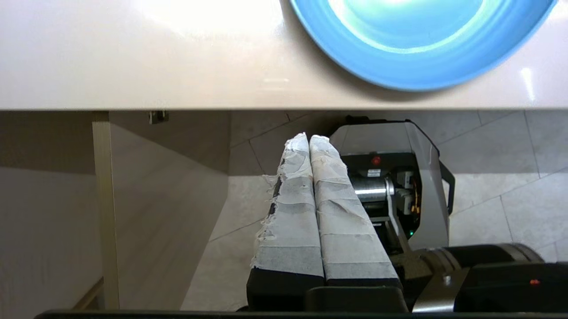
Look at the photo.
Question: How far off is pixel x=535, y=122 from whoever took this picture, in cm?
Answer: 116.2 cm.

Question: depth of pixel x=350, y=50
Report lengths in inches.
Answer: 8.0 in.

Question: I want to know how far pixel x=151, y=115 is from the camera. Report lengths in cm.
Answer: 34.9 cm.

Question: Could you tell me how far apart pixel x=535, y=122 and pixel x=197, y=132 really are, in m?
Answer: 1.343 m.

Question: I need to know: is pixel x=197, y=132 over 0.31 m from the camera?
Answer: Yes.

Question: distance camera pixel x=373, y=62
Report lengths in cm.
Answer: 20.5 cm.

